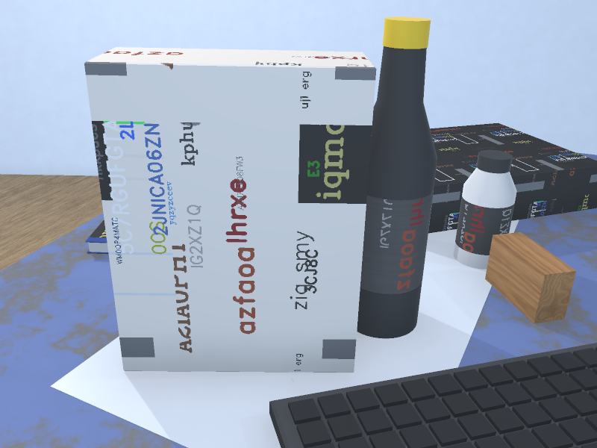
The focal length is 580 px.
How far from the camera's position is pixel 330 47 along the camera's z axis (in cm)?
285.0

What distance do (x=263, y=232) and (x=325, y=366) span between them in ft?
0.366

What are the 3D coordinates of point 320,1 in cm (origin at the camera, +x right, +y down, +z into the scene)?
(10.5, -105.8, 276.4)

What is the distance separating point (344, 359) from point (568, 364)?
0.152 metres

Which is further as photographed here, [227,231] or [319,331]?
[319,331]

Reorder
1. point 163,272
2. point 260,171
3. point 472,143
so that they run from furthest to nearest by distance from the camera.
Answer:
1. point 472,143
2. point 163,272
3. point 260,171

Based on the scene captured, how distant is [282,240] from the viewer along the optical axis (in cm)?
36.5

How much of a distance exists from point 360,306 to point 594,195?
1.322 ft

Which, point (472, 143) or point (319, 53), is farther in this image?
point (472, 143)

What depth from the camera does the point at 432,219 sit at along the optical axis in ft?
2.029

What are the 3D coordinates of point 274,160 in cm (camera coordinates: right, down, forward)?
(-1.4, -3.7, 34.4)

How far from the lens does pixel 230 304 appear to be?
0.384 metres

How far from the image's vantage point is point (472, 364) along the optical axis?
42.2cm

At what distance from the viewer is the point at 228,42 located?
2.839m

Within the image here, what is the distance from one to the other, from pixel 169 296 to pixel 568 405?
0.261m

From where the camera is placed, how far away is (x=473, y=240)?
0.546 m

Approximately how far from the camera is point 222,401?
38.0 cm

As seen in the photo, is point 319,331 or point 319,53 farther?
point 319,331

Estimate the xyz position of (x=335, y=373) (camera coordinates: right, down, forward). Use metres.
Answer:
(0.026, 0.105, 0.408)

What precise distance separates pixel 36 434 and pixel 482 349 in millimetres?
313

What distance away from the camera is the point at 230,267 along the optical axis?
373mm

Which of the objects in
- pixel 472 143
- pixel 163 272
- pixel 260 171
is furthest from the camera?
pixel 472 143

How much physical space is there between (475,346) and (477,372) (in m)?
0.057
